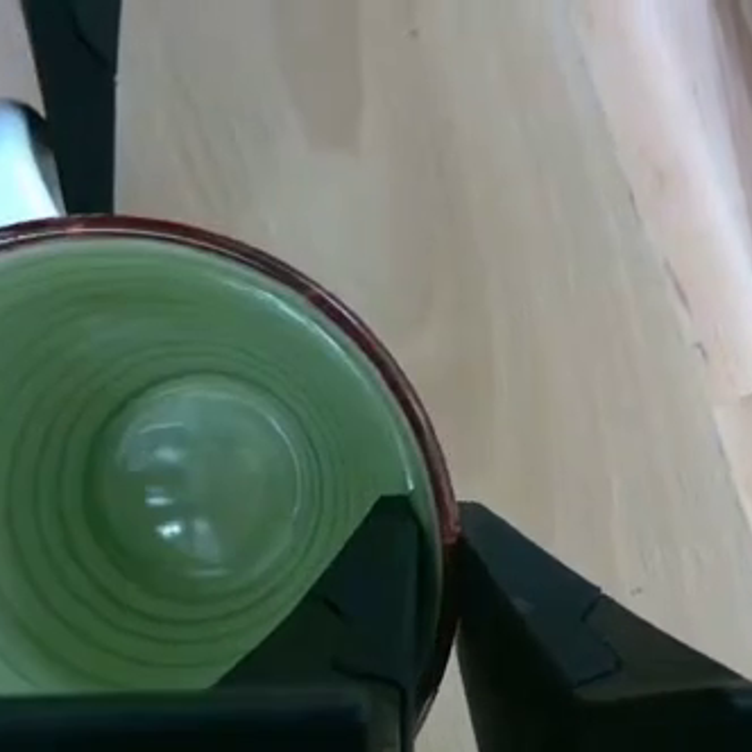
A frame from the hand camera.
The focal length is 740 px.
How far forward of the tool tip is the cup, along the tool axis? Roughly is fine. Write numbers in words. five centimetres
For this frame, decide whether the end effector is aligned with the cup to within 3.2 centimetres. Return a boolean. false
